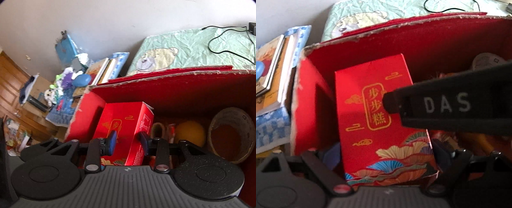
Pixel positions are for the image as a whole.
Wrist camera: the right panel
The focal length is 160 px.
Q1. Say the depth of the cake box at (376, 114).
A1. 0.147 meters.

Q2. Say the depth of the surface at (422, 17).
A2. 0.161 meters.

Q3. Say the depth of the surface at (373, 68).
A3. 0.169 meters.

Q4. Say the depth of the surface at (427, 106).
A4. 0.062 meters.

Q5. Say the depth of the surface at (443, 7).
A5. 0.380 meters.

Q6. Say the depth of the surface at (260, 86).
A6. 0.304 meters.

